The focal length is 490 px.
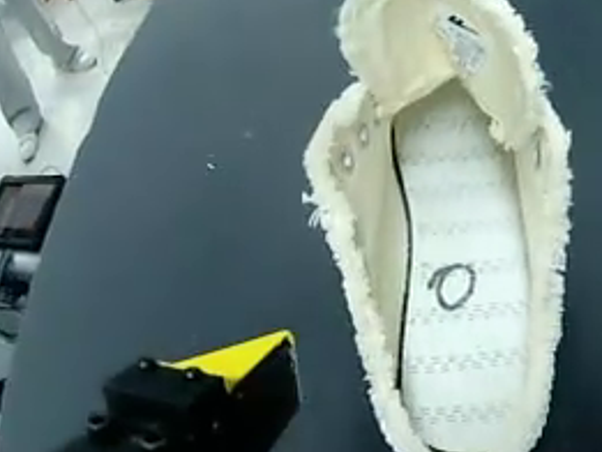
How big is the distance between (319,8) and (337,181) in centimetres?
27.8

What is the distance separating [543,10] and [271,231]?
0.274 metres

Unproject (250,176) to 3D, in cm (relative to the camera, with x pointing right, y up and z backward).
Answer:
(-3.3, 3.1, -31.3)

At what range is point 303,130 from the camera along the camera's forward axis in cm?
32.1

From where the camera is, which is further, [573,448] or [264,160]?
[264,160]

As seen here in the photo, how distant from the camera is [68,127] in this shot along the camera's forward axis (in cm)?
179.5

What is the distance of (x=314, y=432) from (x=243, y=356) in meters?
0.153

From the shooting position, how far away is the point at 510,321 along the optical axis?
0.676 feet

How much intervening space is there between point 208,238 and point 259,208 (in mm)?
37

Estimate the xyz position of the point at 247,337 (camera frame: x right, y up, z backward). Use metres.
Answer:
(-0.031, -0.060, -0.259)

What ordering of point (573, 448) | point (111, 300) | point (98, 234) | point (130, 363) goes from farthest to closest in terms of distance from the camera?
1. point (98, 234)
2. point (111, 300)
3. point (130, 363)
4. point (573, 448)

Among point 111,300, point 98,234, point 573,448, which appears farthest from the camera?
point 98,234

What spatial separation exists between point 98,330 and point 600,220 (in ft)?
1.016

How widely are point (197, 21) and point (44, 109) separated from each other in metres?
1.860

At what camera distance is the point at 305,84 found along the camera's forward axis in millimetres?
344

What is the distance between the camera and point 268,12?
409 mm

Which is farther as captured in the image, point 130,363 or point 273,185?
point 273,185

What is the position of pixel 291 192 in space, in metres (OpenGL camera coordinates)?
(-0.006, 0.020, -0.297)

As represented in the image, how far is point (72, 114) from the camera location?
1840 millimetres

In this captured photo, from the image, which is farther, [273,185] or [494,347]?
[273,185]

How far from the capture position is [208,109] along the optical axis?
35.8 centimetres

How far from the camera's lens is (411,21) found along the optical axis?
17.4cm

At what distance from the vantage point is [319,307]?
25.5 centimetres
